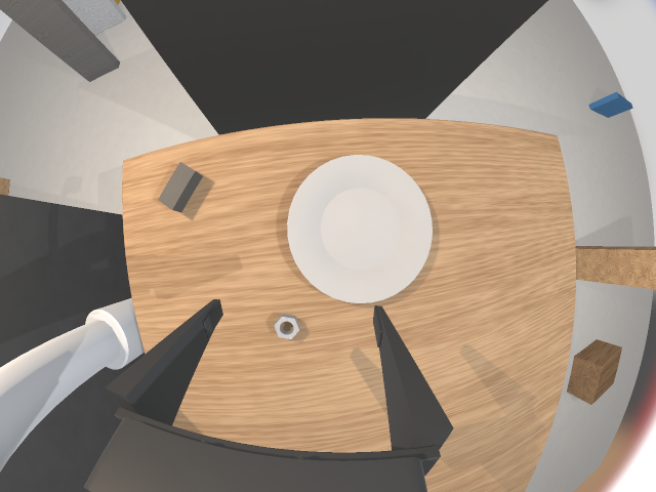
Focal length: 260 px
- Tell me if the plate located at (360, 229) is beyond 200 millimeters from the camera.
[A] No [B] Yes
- B
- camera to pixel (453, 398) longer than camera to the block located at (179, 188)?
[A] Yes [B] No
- A
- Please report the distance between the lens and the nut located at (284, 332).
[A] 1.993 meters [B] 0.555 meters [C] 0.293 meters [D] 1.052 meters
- C
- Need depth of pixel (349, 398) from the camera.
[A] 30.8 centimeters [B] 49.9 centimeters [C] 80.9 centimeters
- A
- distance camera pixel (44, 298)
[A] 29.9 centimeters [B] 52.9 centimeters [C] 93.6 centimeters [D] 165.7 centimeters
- A
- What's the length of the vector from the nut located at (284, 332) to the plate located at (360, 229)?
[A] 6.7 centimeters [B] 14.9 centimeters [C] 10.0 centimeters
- B
